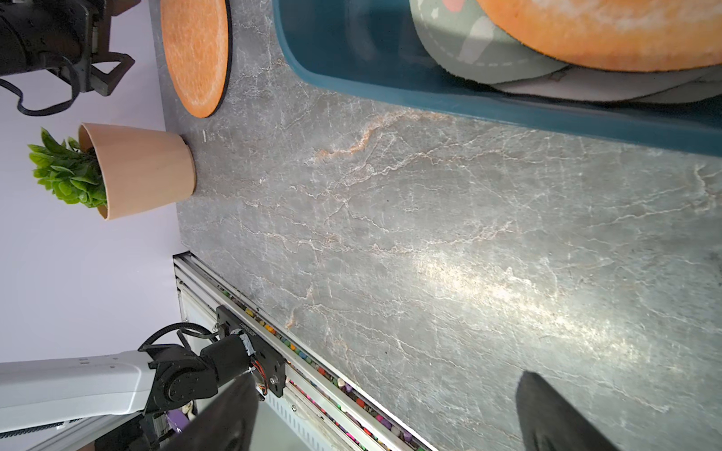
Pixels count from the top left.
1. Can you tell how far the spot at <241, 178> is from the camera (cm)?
approximately 42.2 centimeters
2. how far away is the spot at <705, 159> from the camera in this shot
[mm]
approximately 134 millimeters
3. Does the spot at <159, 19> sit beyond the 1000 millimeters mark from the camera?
nope
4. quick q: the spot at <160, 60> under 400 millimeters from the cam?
nope
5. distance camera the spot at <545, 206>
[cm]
approximately 18.4 centimeters
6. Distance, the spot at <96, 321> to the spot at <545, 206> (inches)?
approximately 33.0 inches
